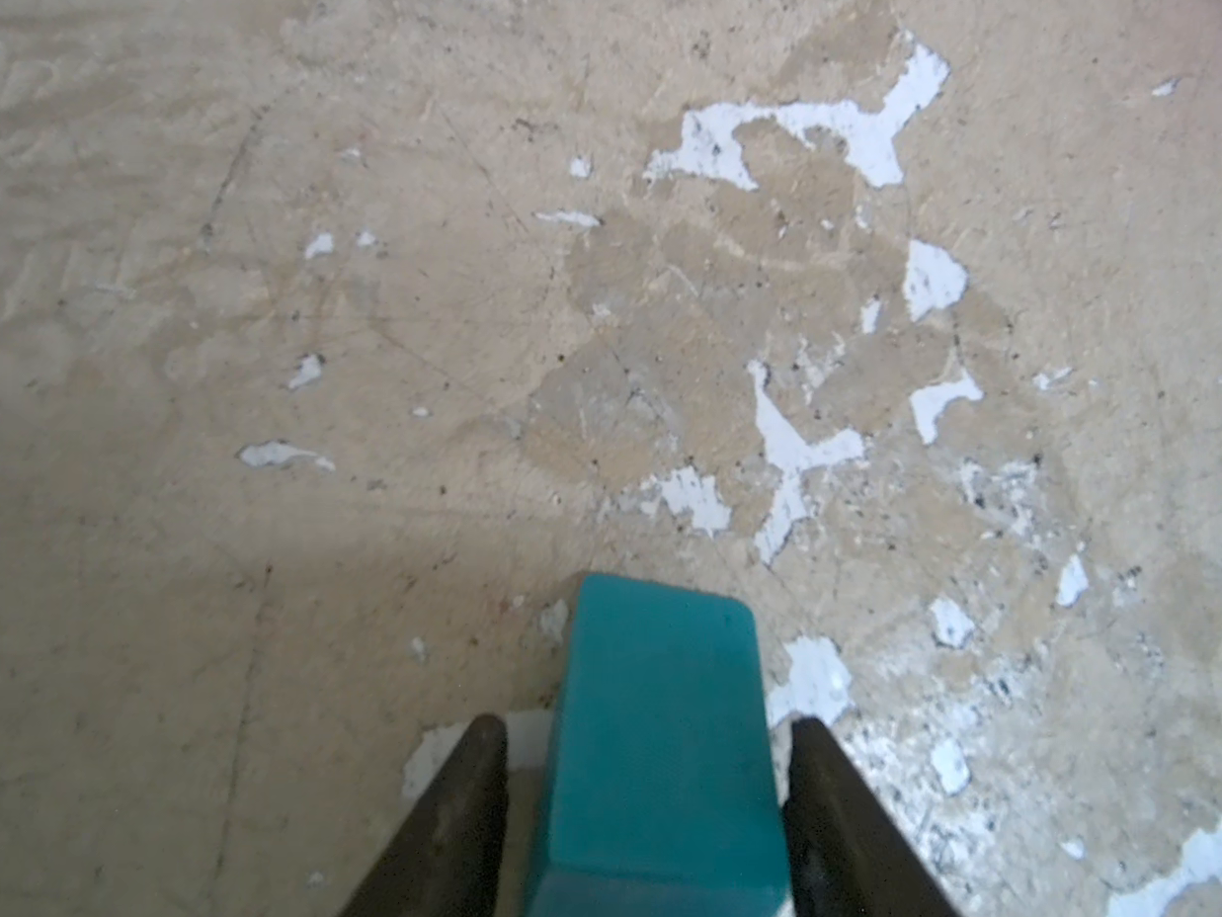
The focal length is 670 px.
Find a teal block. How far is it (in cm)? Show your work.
Location: (661, 857)
Opposite edges: (546, 776), (780, 818)
Span in pixels = sqrt((780 - 546)**2 + (818 - 776)**2) = 238 px
Physical span ~ 2.9 cm
Distance = focal length * physical span / span in pixels = 670 * 2.9 / 238 = 8.2 cm
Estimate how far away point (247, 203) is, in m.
0.11
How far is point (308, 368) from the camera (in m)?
0.11
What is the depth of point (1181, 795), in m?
0.12
